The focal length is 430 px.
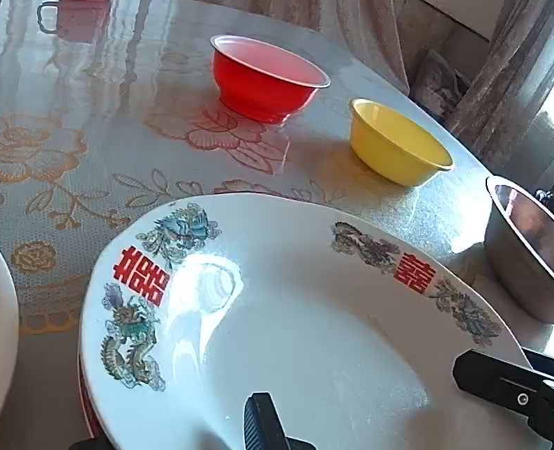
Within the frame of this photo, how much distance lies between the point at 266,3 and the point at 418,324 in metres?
1.803

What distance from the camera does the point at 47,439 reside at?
0.119 meters

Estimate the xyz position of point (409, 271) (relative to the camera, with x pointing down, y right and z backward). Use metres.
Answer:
(0.023, 0.071, -0.220)

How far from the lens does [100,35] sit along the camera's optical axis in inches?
17.72

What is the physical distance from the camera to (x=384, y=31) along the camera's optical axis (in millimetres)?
1978

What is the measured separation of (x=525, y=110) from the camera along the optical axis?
2.120m

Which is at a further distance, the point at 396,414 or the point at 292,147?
the point at 292,147

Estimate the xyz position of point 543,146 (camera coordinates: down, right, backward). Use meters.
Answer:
(-0.503, 1.550, -2.096)

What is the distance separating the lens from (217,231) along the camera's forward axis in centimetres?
19.0

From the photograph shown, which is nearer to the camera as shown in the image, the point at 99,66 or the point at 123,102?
the point at 123,102

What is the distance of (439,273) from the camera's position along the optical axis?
221mm

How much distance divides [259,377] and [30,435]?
0.089 meters

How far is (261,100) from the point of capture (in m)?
0.362

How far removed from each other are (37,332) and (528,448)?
8.59 inches

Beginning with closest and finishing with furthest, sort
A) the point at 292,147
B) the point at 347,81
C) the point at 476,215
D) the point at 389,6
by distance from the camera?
the point at 292,147
the point at 476,215
the point at 347,81
the point at 389,6

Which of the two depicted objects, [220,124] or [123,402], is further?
[220,124]

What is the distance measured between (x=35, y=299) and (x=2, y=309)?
0.038 m

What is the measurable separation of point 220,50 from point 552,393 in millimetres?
338

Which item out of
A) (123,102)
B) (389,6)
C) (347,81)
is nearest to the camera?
(123,102)

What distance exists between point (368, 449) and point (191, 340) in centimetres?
8.3

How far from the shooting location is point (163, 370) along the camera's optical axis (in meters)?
0.130

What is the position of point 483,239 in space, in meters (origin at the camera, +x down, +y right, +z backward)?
(0.007, 0.214, -0.407)

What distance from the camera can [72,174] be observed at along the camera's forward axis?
9.16 inches
